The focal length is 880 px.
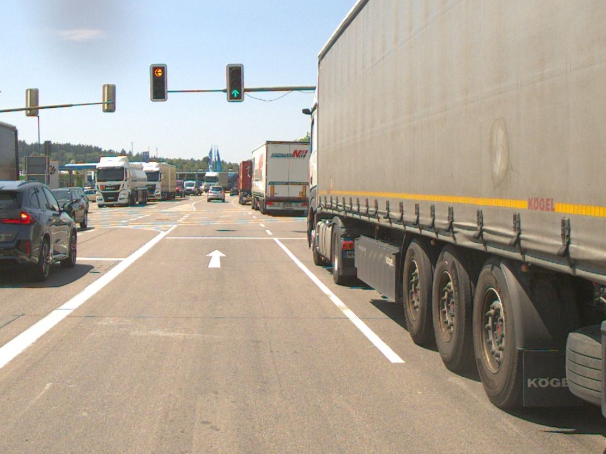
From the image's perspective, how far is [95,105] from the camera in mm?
42849

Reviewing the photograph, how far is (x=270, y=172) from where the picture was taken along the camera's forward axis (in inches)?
1880

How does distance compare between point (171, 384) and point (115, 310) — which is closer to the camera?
point (171, 384)

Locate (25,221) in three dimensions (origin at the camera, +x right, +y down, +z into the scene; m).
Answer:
(-4.45, -0.08, 13.91)

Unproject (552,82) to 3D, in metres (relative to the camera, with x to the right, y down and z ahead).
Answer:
(1.46, -0.81, 5.25)

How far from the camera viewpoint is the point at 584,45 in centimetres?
476

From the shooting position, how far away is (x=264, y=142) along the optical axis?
158ft

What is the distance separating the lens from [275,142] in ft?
157

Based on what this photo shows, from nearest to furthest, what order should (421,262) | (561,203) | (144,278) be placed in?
(561,203), (421,262), (144,278)

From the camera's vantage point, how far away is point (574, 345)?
5.45 m

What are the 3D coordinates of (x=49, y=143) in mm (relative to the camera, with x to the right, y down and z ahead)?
(-22540, -7075, 76896)

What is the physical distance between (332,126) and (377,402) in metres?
9.00

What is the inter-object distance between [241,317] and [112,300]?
2256 millimetres

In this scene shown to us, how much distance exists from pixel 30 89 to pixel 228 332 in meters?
36.7

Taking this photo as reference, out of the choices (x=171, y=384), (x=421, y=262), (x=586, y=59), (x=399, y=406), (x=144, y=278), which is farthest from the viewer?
(x=144, y=278)

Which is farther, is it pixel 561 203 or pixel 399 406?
pixel 399 406

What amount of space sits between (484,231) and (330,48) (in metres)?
9.17

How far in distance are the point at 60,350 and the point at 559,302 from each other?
483 cm

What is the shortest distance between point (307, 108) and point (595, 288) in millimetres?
13288

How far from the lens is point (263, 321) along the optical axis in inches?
414

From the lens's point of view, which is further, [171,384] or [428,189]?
[428,189]

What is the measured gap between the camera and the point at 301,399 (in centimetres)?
660

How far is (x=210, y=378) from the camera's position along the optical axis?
7.26 m
